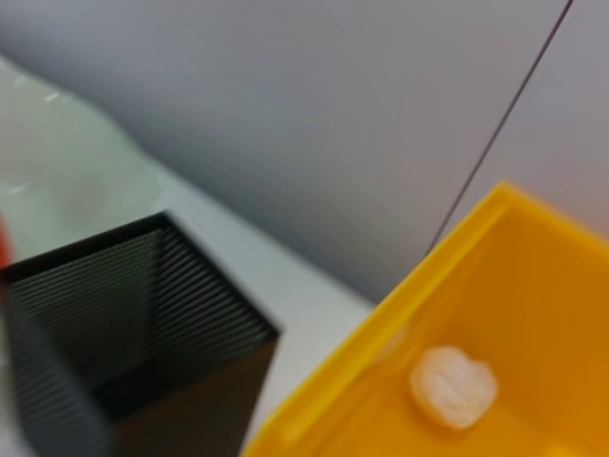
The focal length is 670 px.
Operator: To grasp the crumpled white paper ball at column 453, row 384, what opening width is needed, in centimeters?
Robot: 4 cm
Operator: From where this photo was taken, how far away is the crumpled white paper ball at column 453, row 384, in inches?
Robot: 14 in
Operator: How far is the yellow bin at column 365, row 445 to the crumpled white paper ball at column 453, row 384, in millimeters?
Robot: 56 mm
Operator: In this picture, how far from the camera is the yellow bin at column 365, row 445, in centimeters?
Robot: 33 cm
